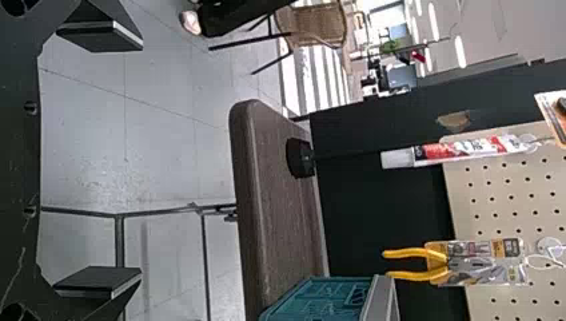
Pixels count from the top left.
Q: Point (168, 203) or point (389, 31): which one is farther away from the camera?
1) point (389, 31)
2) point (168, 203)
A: 1
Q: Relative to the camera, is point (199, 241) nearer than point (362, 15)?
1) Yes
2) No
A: 1
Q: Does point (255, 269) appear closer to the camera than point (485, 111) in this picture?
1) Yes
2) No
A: 1
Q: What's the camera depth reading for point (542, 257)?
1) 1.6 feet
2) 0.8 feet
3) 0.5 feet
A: 1
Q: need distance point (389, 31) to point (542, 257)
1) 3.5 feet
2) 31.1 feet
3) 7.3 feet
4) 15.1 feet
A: 4
